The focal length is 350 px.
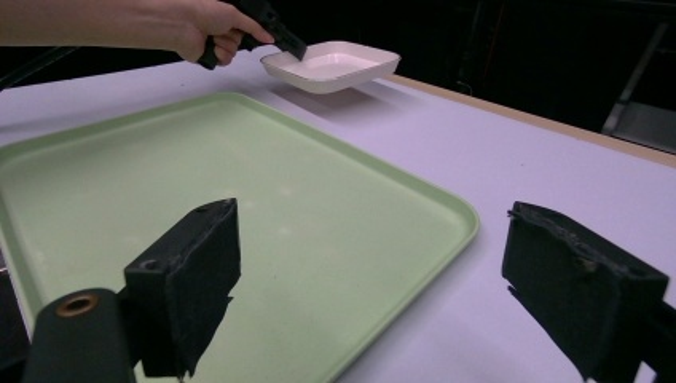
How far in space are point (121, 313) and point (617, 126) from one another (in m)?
1.840

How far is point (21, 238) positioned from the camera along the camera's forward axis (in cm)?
24.7

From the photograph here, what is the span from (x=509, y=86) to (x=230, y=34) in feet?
4.992

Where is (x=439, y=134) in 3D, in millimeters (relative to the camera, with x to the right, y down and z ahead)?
(120, -66, 408)

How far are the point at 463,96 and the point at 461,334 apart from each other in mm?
453

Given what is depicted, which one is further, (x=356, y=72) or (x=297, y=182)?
(x=356, y=72)

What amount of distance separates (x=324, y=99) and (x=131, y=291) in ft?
1.490

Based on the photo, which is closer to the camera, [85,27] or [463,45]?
[85,27]

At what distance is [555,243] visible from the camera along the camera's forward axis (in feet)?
0.249

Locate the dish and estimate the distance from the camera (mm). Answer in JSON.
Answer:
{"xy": [335, 64], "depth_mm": 517}

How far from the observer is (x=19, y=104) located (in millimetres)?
455

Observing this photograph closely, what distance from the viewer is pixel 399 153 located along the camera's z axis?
0.369m

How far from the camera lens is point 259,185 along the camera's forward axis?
12.14 inches

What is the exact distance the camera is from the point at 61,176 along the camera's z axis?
0.314 m

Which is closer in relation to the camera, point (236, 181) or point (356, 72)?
point (236, 181)

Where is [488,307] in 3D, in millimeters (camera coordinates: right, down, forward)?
(94, 72, 214)

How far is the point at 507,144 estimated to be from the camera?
39.1 cm

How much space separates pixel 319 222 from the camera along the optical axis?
270mm
